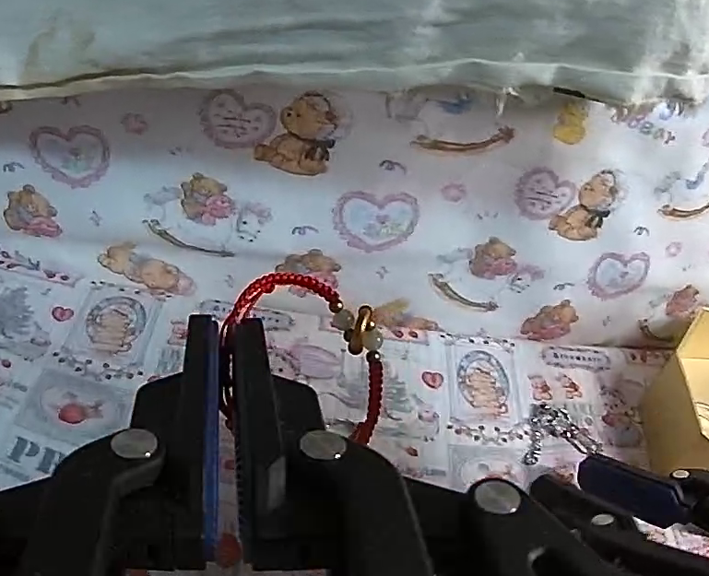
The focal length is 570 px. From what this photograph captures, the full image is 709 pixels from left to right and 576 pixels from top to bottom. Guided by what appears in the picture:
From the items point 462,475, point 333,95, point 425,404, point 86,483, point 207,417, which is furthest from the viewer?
point 425,404

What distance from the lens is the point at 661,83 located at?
113 millimetres

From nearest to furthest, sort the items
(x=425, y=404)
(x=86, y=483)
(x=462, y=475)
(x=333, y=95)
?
(x=86, y=483) → (x=333, y=95) → (x=462, y=475) → (x=425, y=404)

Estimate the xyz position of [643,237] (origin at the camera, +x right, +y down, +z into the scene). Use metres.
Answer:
(0.142, -0.018, 0.250)

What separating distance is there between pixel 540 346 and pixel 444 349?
0.056m

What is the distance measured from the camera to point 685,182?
229mm

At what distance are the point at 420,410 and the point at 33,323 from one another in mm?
177

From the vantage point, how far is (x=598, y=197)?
0.233 meters

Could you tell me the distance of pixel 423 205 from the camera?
0.232 meters

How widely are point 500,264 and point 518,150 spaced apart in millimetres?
60

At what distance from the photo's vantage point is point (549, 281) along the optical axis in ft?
0.867

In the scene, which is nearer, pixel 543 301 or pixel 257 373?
pixel 257 373

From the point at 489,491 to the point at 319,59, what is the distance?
0.316 feet

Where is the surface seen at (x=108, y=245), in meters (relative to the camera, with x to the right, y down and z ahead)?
(-0.112, -0.018, 0.241)

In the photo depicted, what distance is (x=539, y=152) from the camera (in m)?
0.214

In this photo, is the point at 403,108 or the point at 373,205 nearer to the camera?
the point at 403,108

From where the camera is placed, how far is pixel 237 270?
0.831ft

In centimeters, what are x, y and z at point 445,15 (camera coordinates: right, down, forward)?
(2.2, -5.6, 10.9)

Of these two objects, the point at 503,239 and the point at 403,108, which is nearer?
the point at 403,108

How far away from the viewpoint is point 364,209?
0.758 feet

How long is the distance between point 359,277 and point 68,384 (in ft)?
0.443

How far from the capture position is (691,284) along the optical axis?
27.5cm

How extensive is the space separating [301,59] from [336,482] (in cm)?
9.2
